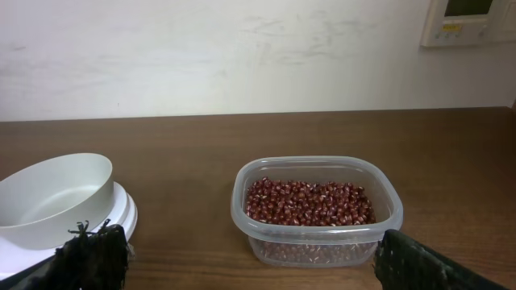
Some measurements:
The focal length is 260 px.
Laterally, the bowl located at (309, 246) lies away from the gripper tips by 5 cm right.
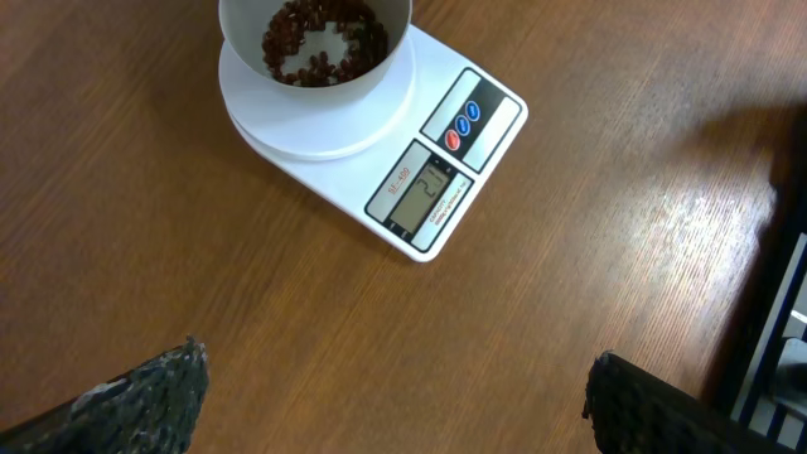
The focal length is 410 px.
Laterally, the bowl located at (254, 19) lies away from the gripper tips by 10 cm left.
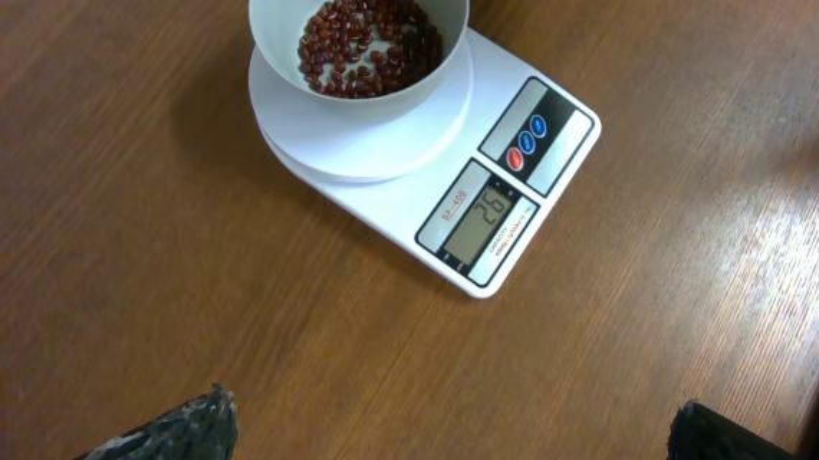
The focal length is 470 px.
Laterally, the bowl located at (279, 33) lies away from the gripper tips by 11 cm left.
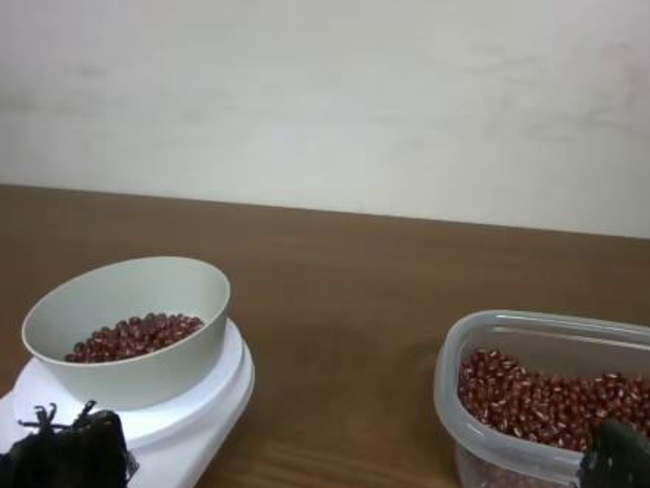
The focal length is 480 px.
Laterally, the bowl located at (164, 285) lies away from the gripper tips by 15 cm left.
